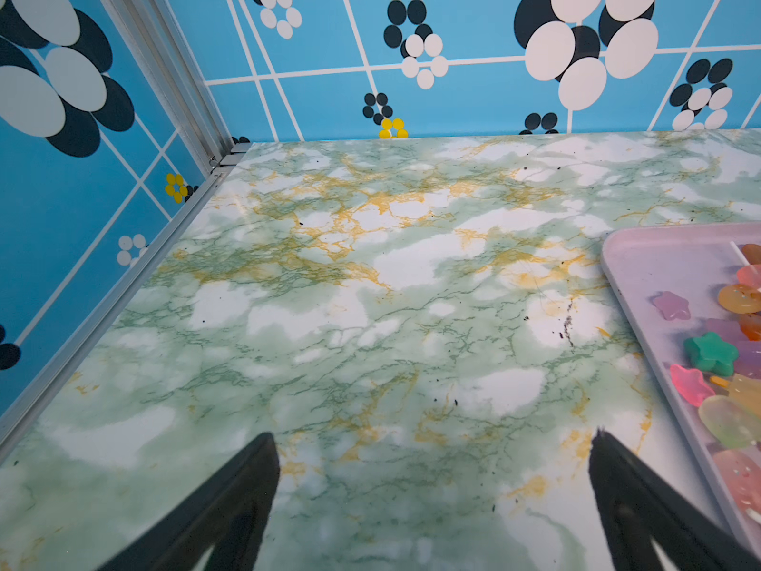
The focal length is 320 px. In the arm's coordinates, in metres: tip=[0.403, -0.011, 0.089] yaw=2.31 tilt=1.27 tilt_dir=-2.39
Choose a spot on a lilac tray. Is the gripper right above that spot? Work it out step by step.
Lilac tray: pixel (679, 258)
Where the gripper would land: (432, 510)
Offset right in the image ~ 0.191 m
Offset up in the image ~ 0.148 m
Image right, in the arm's axes = (cos(yaw), sin(yaw)) = (cos(2.31), sin(2.31)) = (-0.674, 0.739)
Image up, in the arm's axes = (-sin(yaw), cos(yaw)) = (-0.739, -0.674)
Move = offset right * image right + offset up * image up = 0.191 * (-0.674, 0.739) + 0.148 * (-0.739, -0.674) = (-0.238, 0.041) m
Target = tip + move = (0.403, -0.011) + (-0.238, 0.041) = (0.165, 0.030) m
Length of the move = sqrt((-0.238)**2 + 0.041**2) = 0.242 m
Lined up (within 0.02 m)? 0.242 >= 0.02, so no
